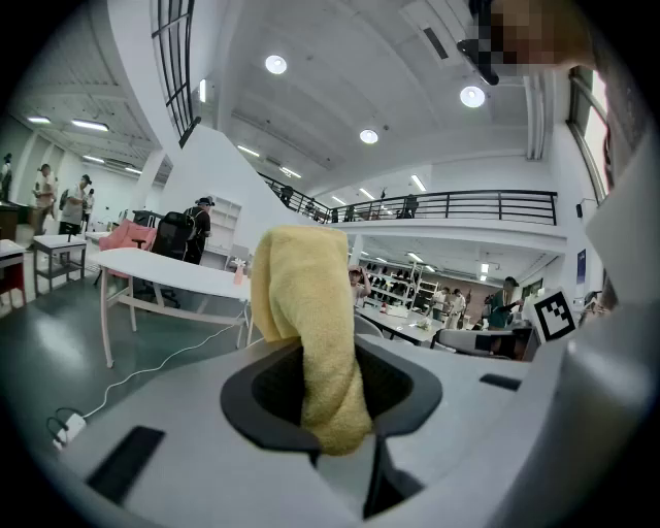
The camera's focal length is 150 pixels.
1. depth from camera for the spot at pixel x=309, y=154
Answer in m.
6.244 meters
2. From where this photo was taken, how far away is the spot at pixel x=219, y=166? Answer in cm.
292.8 centimeters
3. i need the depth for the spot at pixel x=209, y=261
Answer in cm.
314.6 centimeters
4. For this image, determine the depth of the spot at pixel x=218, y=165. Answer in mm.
2908 millimeters
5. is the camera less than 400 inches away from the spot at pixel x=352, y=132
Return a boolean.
true
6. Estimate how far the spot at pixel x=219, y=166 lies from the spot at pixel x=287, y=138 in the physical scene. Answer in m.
3.920 meters
